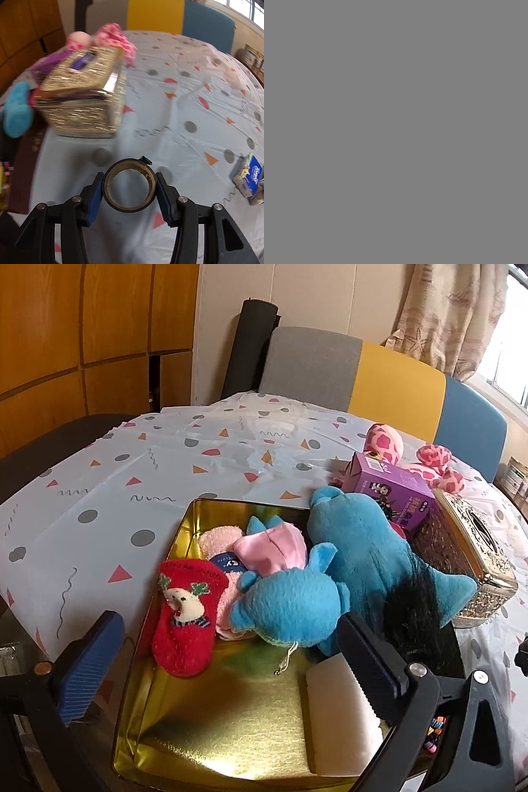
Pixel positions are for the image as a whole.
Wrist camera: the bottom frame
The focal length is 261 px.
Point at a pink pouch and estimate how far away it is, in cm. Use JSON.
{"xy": [270, 553], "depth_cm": 21.7}
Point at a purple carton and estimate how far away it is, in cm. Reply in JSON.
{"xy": [385, 487], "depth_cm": 27.5}
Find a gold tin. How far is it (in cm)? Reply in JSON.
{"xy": [215, 741], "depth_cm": 15.3}
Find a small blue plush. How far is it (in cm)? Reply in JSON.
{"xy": [287, 608], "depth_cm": 16.4}
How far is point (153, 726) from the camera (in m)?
0.156
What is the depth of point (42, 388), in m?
0.557
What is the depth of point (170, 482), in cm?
40.9
